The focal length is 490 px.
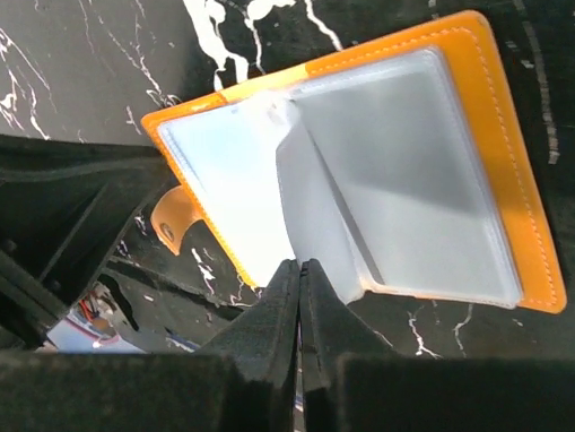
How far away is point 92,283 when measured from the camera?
8.30 inches

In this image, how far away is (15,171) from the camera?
16.5cm

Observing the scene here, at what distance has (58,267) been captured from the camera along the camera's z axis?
201 mm

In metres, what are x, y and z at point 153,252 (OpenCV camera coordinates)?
(-0.090, 0.025, 0.333)

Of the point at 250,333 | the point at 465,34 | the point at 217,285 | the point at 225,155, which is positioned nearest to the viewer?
the point at 250,333

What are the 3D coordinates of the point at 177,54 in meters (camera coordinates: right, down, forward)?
(-0.043, -0.063, 0.192)

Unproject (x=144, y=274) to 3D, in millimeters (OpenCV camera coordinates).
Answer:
(-107, 43, 372)

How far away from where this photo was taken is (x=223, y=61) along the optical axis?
18.0 cm

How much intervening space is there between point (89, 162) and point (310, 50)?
99 millimetres

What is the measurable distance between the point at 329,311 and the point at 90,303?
439mm

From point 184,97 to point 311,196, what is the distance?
0.07 m

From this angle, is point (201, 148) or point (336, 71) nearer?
point (336, 71)

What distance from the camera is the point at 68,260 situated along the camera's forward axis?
204mm

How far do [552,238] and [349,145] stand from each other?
71 mm

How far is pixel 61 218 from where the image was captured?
0.639ft

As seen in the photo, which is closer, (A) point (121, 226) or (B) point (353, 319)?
(B) point (353, 319)

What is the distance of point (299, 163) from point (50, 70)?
162mm

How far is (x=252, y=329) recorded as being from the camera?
0.09m

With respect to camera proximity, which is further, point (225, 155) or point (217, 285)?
point (217, 285)

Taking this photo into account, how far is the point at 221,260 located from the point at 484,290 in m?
0.15

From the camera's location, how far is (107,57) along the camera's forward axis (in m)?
0.22

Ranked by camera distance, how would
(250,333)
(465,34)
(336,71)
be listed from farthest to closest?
(336,71)
(465,34)
(250,333)

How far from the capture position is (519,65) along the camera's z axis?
12.3 centimetres
